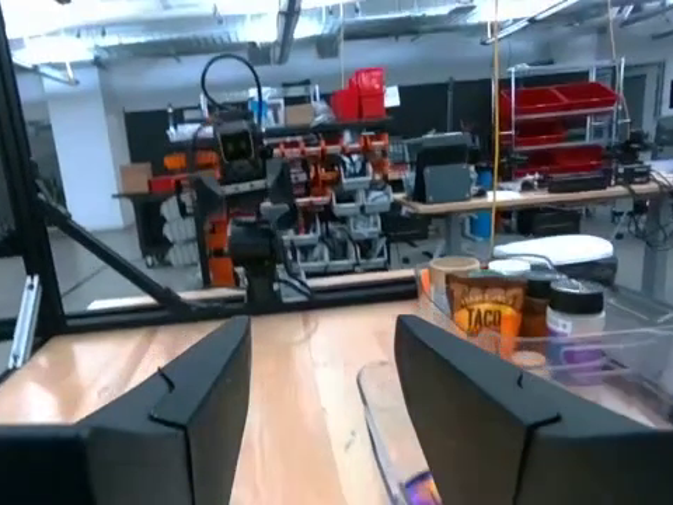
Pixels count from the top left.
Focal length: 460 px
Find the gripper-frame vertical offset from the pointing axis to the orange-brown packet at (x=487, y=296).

Shift 14.2 cm down.

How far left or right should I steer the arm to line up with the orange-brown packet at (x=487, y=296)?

Just about 19.8 cm right.

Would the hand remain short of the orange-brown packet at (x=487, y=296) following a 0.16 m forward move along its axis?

Yes.

